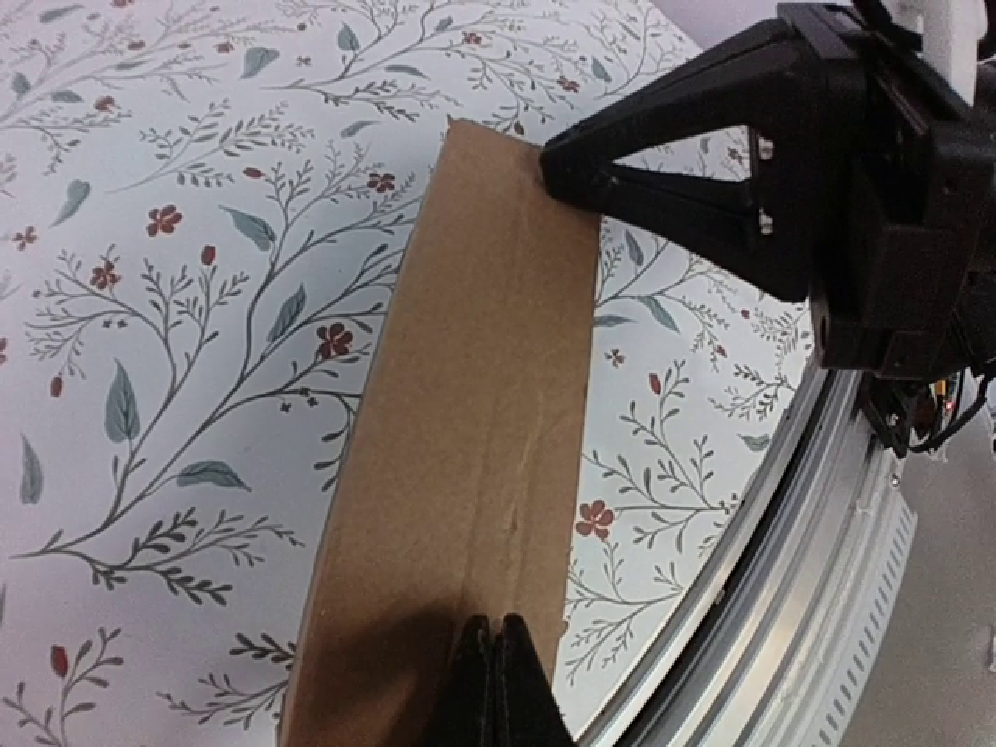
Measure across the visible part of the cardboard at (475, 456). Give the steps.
Real size ≈ 4.9 cm
Opposite edges: (356, 429), (576, 479)
Apparent size = √((576 − 356)² + (479 − 429)²) = 226 px
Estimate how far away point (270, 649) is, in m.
0.15
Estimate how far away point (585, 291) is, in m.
0.14
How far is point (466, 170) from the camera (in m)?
0.14
